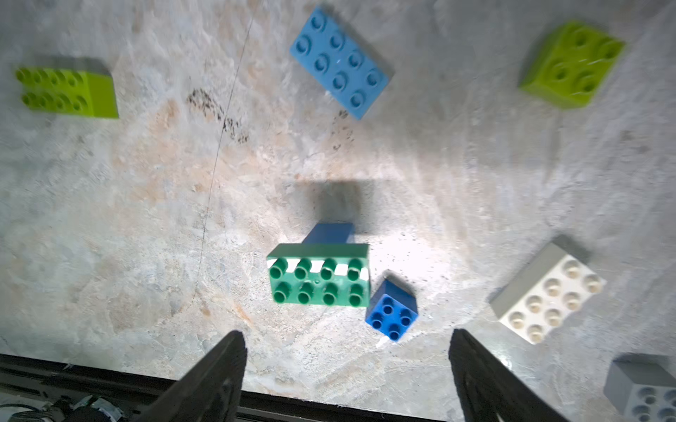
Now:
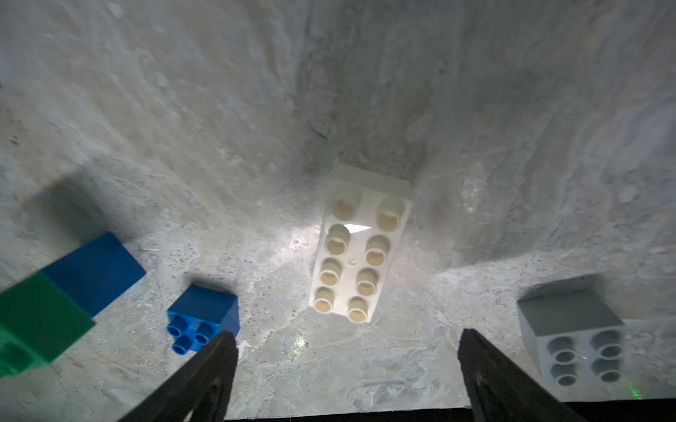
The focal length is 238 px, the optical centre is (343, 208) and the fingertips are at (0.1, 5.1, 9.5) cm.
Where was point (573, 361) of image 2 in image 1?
[651, 405]
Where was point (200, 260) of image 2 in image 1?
[408, 265]
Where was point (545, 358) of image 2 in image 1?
[633, 400]
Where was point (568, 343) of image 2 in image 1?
[652, 392]
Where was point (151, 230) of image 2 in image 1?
[386, 234]
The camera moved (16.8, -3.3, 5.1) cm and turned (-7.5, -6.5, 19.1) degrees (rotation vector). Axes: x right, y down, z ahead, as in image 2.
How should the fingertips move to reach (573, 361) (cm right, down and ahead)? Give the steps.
Same point in image 1: (651, 405)
Lens distortion: small
Corrected for the turn = (651, 405) rotated by (7.5, 6.5, -19.1) degrees = (759, 265)
Parallax in x = 759 - 573 = 186 px
Pixels from centre = 759 - 343 = 416 px
Depth = (focal length * move right - pixels from centre * move ahead) / parallax = (238 * 16.8 - 416 * 5.1) / 186 = (3998.4 - 2121.6) / 186 = 1876.8 / 186 = 10.1 cm
Right of the camera: about 9.8 cm
Down from the camera: about 6.1 cm
From the fingertips = (right, down, depth) - fingertips = (9.8, 6.1, 10.1) - (0.1, 5.1, 9.5) = (9.7, 1.0, 0.6) cm
Would closing now pinch that exact spot? no
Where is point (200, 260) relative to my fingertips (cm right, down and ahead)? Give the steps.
Same point in image 1: (408, 265)
Lens distortion: small
Corrected for the turn = (408, 265) rotated by (7.5, 6.5, -19.1) degrees = (447, 206)
Parallax in x = 447 - 200 = 247 px
Pixels from centre = 447 - 343 = 104 px
Depth = (focal length * move right - pixels from centre * move ahead) / parallax = (238 * 16.8 - 104 * 5.1) / 247 = (3998.4 - 530.4) / 247 = 3468 / 247 = 14.0 cm
Right of the camera: about -8.5 cm
Down from the camera: about 2.9 cm
From the fingertips = (right, down, depth) - fingertips = (-8.5, 2.9, 14.0) - (0.1, 5.1, 9.5) = (-8.6, -2.2, 4.5) cm
Would closing now pinch that exact spot? no
